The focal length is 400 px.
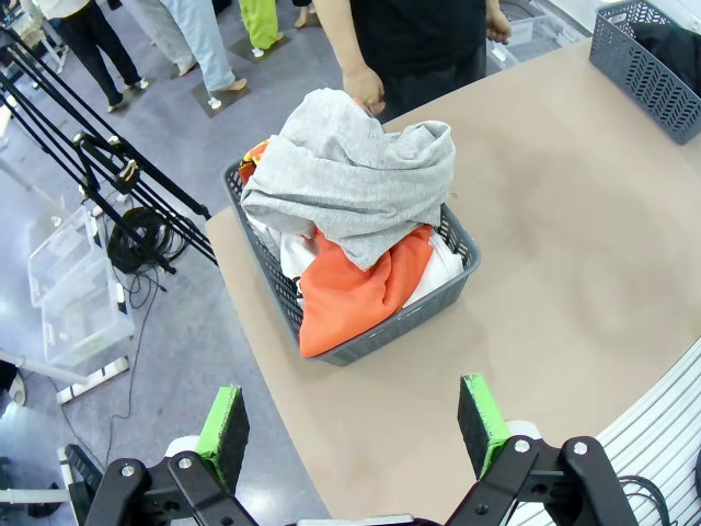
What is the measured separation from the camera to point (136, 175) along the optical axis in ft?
3.544

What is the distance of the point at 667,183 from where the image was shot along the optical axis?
0.523 metres

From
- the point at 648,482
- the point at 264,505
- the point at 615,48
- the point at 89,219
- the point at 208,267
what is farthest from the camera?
the point at 89,219

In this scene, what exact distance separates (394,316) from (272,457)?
1.131m

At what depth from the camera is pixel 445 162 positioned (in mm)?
384

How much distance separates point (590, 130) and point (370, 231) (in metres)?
0.501

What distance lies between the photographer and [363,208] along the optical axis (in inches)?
14.64

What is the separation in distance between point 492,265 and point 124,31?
3978mm

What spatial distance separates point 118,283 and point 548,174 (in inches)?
67.85

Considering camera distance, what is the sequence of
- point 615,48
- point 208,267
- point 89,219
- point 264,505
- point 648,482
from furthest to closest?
point 89,219 → point 208,267 → point 264,505 → point 615,48 → point 648,482

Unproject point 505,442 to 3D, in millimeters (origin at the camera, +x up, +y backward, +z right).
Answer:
(-49, -96, 43)

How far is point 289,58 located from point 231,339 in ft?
5.448

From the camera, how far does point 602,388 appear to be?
1.430 ft

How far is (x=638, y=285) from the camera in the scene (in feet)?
1.560

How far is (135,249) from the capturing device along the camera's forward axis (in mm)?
1755

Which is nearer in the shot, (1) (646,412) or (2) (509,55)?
(1) (646,412)

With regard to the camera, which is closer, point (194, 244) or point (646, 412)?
point (646, 412)

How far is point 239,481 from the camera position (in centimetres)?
126.9

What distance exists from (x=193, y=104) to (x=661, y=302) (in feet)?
7.984

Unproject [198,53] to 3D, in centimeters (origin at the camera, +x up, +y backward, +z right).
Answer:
(107.7, -171.9, -77.1)

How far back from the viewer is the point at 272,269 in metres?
0.469

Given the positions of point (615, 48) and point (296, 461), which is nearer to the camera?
point (615, 48)

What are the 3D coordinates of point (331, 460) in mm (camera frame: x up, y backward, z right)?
(-254, -470, -24)
